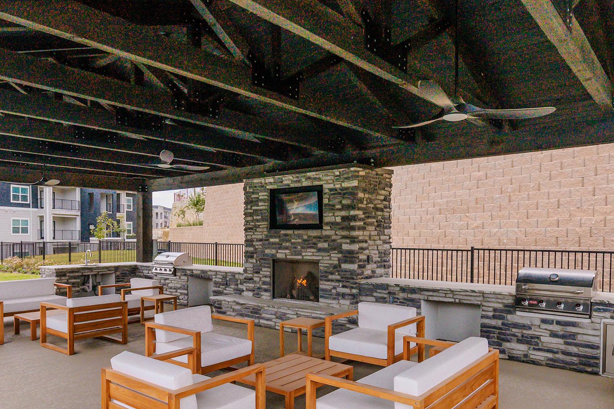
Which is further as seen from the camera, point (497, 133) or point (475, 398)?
point (497, 133)

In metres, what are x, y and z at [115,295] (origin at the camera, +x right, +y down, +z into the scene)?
(-3.11, 1.50, 7.02)

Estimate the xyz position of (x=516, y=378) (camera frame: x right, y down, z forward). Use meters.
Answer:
(2.30, 1.93, 4.74)

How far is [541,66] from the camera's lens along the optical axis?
509 cm

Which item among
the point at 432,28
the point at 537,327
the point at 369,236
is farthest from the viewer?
the point at 369,236

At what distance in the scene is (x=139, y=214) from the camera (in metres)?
10.5

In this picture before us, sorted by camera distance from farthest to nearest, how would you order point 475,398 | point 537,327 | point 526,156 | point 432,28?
point 526,156 → point 537,327 → point 432,28 → point 475,398

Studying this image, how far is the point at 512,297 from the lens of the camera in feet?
18.0

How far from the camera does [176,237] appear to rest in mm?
20189

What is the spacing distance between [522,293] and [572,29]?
10.6 ft

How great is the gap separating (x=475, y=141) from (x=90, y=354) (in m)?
5.88

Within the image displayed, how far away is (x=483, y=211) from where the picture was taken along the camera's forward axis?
929cm

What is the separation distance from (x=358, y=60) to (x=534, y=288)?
362cm

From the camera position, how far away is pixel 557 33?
3.04 m

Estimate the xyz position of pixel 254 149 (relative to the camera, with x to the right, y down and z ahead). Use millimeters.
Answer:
(-845, -861, 7157)

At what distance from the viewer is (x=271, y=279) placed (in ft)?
25.9

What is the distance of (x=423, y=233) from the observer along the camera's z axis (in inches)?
399

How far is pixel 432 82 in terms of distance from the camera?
3289 millimetres

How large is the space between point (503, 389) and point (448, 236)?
557 centimetres

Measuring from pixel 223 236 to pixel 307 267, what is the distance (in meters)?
9.67

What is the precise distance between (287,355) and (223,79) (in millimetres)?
3188

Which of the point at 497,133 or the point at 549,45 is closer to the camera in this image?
the point at 549,45

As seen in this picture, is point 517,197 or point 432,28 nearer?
point 432,28
